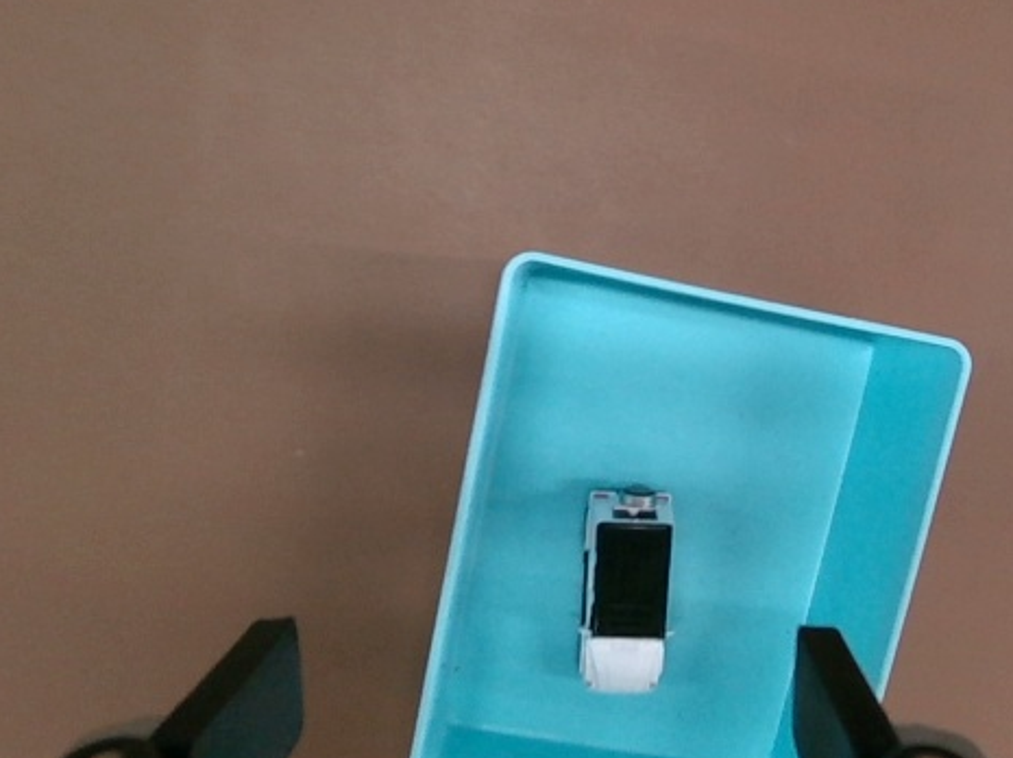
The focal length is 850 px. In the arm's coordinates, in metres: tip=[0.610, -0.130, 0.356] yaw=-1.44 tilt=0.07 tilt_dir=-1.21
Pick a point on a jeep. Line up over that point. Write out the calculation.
Jeep: pixel (628, 589)
Spot straight below the gripper: (546, 382)
Error right in the image ≈ 0.044 m
Error up in the image ≈ -0.112 m
Image right, in the arm's axes = (cos(yaw), sin(yaw)) = (cos(-1.44), sin(-1.44)) = (0.130, -0.991)
Image up, in the arm's axes = (-sin(yaw), cos(yaw)) = (0.991, 0.130)
Move = error right · image right + error up · image up = 0.044 · (0.130, -0.991) + (-0.112) · (0.991, 0.130) = (-0.105, -0.058) m
Goal = tip + move = (0.610, -0.130) + (-0.105, -0.058) = (0.505, -0.188) m
Length of the move = √((-0.105)² + (-0.058)²) = 0.120 m
Lined up already (within 0.02 m)? 0.120 ≥ 0.02, so no
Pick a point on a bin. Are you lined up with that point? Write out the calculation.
Bin: pixel (746, 449)
Spot straight below the gripper: (546, 382)
Error right in the image ≈ 0.124 m
Error up in the image ≈ -0.047 m
Image right, in the arm's axes = (cos(yaw), sin(yaw)) = (cos(-1.44), sin(-1.44)) = (0.130, -0.991)
Image up, in the arm's axes = (-sin(yaw), cos(yaw)) = (0.991, 0.130)
Move = error right · image right + error up · image up = 0.124 · (0.130, -0.991) + (-0.047) · (0.991, 0.130) = (-0.030, -0.129) m
Goal = tip + move = (0.610, -0.130) + (-0.030, -0.129) = (0.580, -0.259) m
Length of the move = √((-0.030)² + (-0.129)²) = 0.132 m
Lined up (within 0.02 m)? 0.132 ≥ 0.02, so no
